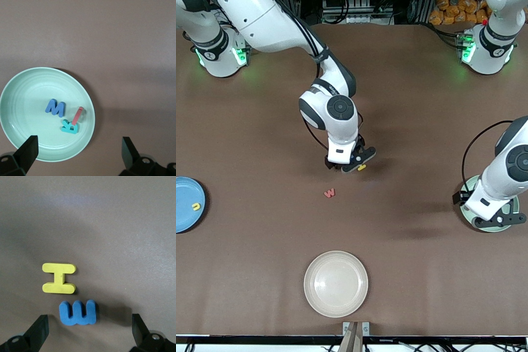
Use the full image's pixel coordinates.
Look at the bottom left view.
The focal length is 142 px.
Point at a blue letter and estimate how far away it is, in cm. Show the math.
Position in the image: (79, 313)
Edge pixels: (59, 313), (96, 311)
Size in pixels = √((96 − 59)² + (313 − 311)²) = 37 px
True size ≈ 3.8 cm
Depth = focal length × true size ÷ size in pixels = 142 × 3.8 ÷ 37 = 14.6 cm
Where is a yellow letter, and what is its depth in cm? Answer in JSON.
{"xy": [58, 278], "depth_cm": 14.0}
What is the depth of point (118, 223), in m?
0.14
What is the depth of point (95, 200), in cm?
13.8
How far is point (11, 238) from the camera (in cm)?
14.3
